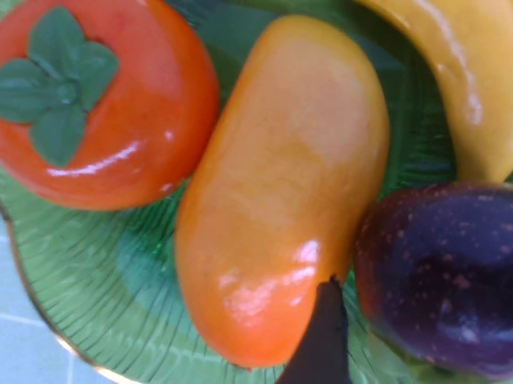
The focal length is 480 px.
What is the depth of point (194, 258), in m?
0.146
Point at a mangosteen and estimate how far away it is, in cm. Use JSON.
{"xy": [471, 278], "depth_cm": 10.6}
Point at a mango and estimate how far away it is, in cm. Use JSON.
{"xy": [278, 187], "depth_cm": 13.9}
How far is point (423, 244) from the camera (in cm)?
11.4
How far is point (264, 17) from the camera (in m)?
0.200
